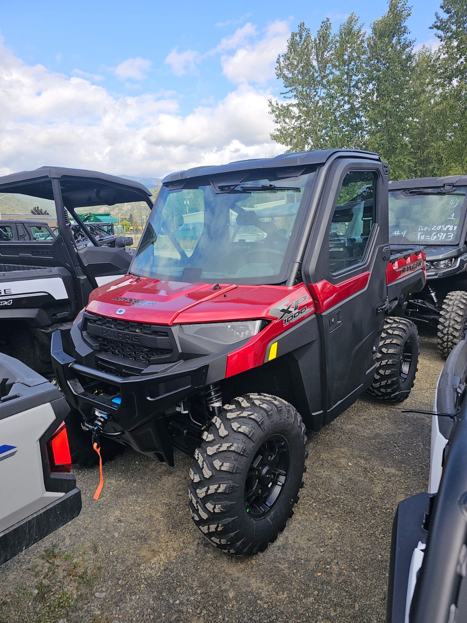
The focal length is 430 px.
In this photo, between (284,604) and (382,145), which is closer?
(284,604)

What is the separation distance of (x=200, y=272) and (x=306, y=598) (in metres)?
1.94

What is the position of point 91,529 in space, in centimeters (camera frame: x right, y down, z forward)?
(-89, 137, 269)

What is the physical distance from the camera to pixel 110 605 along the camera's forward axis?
2141 millimetres

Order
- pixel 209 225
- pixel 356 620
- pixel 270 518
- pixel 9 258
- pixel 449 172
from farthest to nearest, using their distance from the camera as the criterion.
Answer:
1. pixel 449 172
2. pixel 9 258
3. pixel 209 225
4. pixel 270 518
5. pixel 356 620

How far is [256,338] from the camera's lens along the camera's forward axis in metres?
2.31

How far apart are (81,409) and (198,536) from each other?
1.05m

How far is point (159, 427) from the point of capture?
2395 mm

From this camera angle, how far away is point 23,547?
1680 mm

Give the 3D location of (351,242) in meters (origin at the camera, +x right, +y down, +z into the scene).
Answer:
(0.86, -0.50, 3.13)

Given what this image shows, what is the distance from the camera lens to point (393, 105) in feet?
61.6

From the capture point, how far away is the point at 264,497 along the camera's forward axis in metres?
2.55

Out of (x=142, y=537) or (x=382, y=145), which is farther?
(x=382, y=145)

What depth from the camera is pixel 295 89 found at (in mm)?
22500

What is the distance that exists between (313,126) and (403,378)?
20.2 metres

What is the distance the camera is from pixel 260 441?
90.8 inches

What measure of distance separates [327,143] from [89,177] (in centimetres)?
1795

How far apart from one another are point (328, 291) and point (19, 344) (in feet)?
11.4

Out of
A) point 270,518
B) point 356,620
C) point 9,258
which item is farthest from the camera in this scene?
point 9,258

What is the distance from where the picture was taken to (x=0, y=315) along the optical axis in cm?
414

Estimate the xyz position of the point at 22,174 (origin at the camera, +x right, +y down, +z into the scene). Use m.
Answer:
(-2.27, -1.47, 4.59)

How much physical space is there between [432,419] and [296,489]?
107 cm
